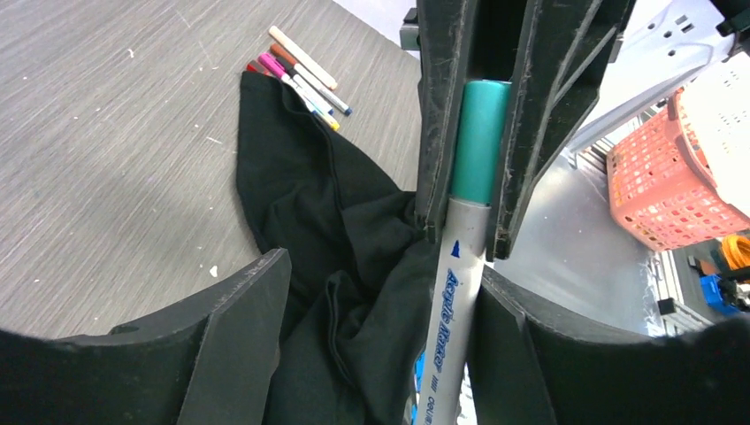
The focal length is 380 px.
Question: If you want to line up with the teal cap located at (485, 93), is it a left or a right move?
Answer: Right for the teal cap located at (485, 93).

